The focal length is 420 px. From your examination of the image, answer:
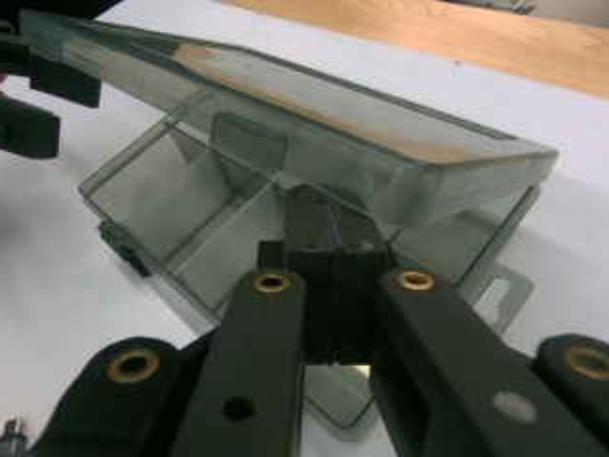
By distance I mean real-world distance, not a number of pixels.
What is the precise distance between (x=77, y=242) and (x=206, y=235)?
91 mm

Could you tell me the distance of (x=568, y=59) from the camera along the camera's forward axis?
29.7 centimetres

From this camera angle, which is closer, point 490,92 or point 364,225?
point 364,225

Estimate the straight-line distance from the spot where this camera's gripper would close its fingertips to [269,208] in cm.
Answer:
9.7

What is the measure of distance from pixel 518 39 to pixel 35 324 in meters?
0.39

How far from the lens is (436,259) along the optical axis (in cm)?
20.4

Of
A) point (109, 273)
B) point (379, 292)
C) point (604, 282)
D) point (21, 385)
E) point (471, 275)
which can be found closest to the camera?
point (379, 292)

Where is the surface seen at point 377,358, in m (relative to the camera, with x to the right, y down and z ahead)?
(0.015, 0.026, 0.084)

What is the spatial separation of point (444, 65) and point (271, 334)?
0.911 ft

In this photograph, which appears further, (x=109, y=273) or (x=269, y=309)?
(x=109, y=273)

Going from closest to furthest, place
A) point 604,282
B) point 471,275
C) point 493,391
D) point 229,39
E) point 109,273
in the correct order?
point 493,391 < point 471,275 < point 604,282 < point 109,273 < point 229,39

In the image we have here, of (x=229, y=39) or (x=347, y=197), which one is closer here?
(x=347, y=197)

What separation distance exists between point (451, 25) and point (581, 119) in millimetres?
158

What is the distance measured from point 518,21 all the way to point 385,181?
12.93 inches

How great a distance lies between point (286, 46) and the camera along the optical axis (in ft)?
1.13

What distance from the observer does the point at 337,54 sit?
32.3 centimetres

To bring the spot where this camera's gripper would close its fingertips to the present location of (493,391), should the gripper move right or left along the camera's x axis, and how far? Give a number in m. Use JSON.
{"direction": "right", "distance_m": 0.019}

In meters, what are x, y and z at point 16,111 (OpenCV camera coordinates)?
(-0.131, -0.053, 0.181)

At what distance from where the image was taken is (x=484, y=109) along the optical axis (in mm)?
257

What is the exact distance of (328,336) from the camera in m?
0.09

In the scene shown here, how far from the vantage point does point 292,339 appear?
61 millimetres

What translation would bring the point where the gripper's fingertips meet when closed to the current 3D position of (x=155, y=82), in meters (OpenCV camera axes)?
(-0.053, -0.054, 0.019)

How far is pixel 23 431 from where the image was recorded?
19.3cm

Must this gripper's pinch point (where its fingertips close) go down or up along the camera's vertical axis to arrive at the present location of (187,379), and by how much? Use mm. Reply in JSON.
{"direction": "down", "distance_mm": 16}

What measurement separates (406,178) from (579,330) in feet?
0.46

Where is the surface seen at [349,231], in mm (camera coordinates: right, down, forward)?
(10, 1, 91)

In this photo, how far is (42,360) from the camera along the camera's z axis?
0.703 ft
